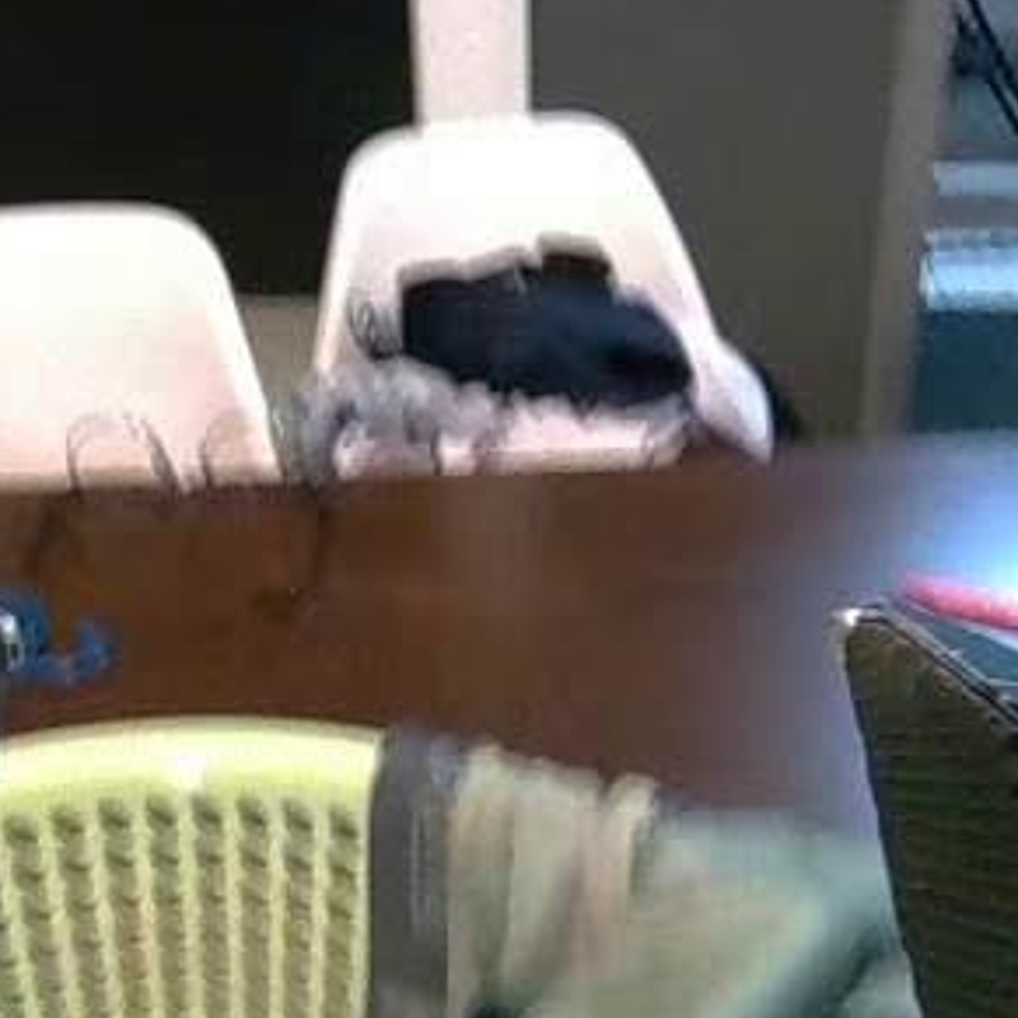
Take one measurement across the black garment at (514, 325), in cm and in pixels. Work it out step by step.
Physical size ≈ 20.3 cm
Opposite edges: (400, 325), (666, 325)
Size in the image = 666 - 400 = 266 px
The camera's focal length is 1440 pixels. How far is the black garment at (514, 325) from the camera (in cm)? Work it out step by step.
Distance from the camera = focal length · physical size / size in the image = 1440 · 20.3 / 266 = 109.9 cm
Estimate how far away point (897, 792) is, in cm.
10.3
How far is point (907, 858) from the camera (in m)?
0.10
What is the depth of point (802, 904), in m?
0.26
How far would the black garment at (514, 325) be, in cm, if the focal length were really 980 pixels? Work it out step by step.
Distance from the camera = focal length · physical size / size in the image = 980 · 20.3 / 266 = 74.8 cm
